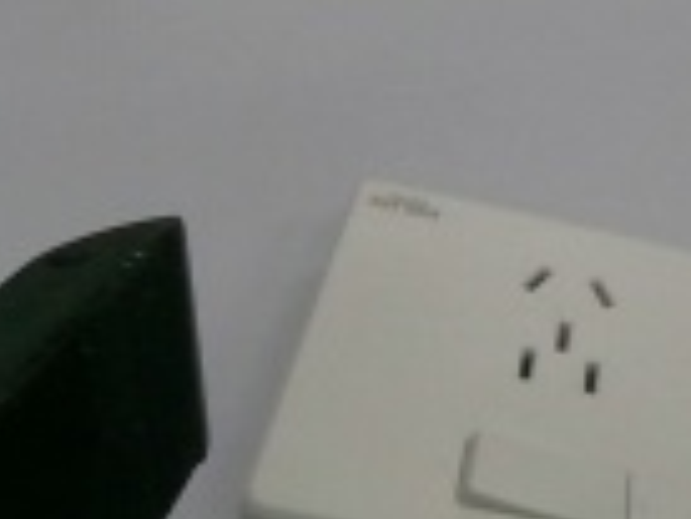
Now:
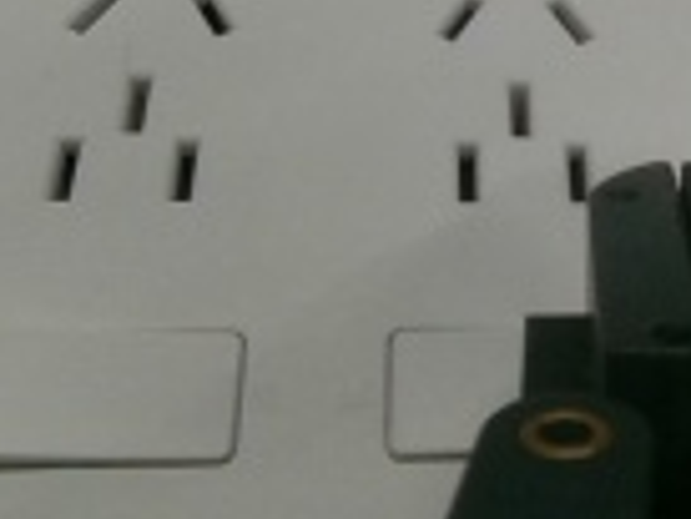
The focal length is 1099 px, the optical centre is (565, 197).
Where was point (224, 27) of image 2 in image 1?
[609, 304]
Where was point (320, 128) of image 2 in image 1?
[664, 369]
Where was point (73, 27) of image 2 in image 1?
[526, 288]
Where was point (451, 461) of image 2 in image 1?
out of view
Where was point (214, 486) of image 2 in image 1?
out of view
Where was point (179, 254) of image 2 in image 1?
[592, 421]
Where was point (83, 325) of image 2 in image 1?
[543, 447]
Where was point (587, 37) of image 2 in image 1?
out of view
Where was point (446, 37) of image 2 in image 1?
out of view
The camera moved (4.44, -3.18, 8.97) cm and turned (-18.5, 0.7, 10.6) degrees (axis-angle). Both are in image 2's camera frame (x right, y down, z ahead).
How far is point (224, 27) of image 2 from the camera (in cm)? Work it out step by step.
Match in image 1: (609, 304)
Lens distortion: small
Corrected for the turn = (609, 304) rotated by (18.5, -0.7, -10.6) degrees = (582, -62)
Parallax in x = 582 - 224 = 358 px
Pixels from centre = 582 - 565 = 17 px
Depth = (focal length * move right - pixels from centre * move ahead) / parallax = (1099 * 4.44 - 17 * 8.97) / 358 = (4879.56 - 152.49) / 358 = 4727.07 / 358 = 13.2 cm
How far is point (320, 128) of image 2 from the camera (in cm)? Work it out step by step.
Match in image 1: (664, 369)
Lens distortion: small
Corrected for the turn = (664, 369) rotated by (18.5, -0.7, -10.6) degrees = (648, -7)
Parallax in x = 648 - 320 = 328 px
Pixels from centre = 648 - 565 = 83 px
Depth = (focal length * move right - pixels from centre * move ahead) / parallax = (1099 * 4.44 - 83 * 8.97) / 328 = (4879.56 - 744.51) / 328 = 4135.05 / 328 = 12.6 cm
